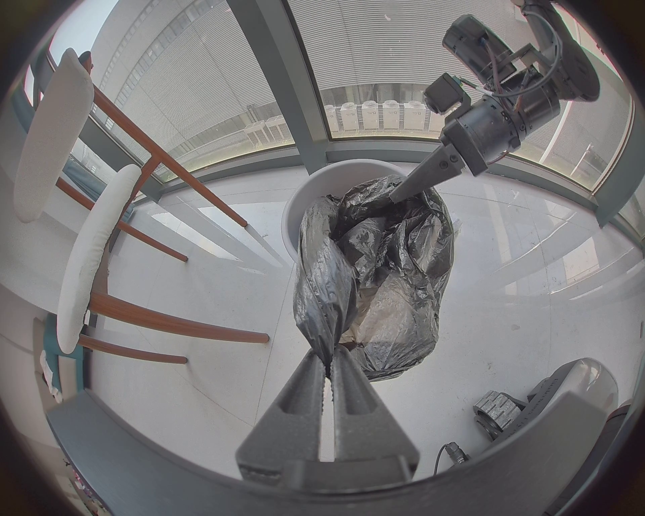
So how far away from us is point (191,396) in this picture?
Around 416 mm

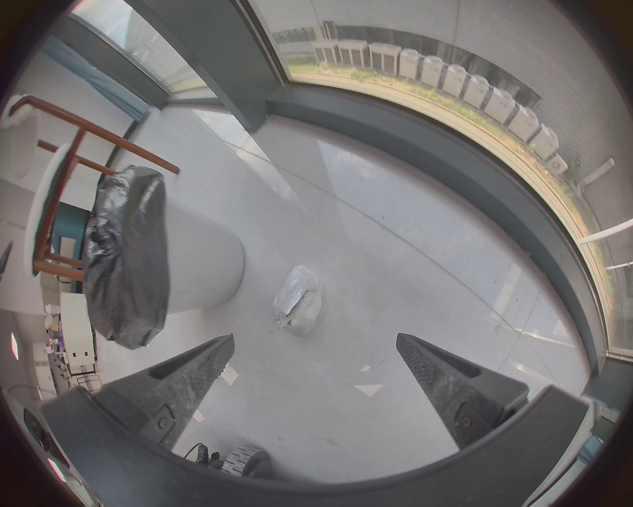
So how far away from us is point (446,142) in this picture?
Around 212 mm

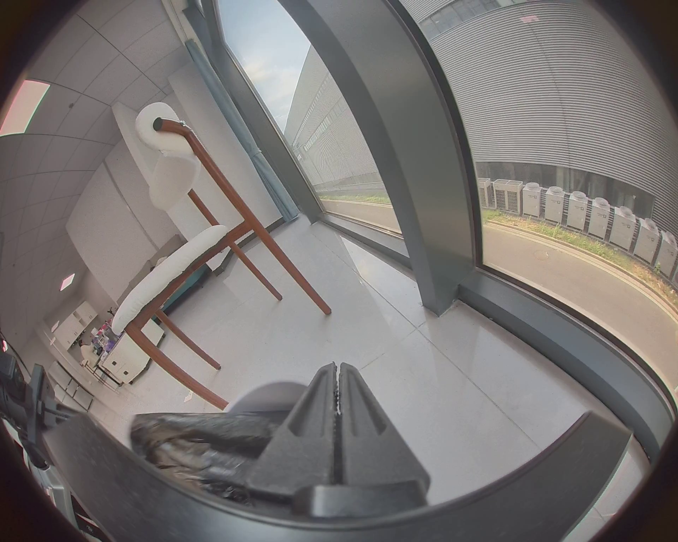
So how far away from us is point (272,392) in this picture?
Around 208 mm

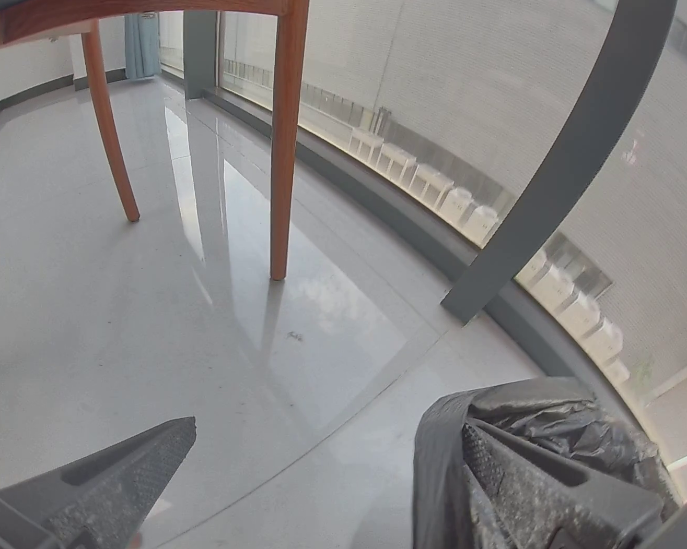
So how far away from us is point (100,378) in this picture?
Around 259 mm

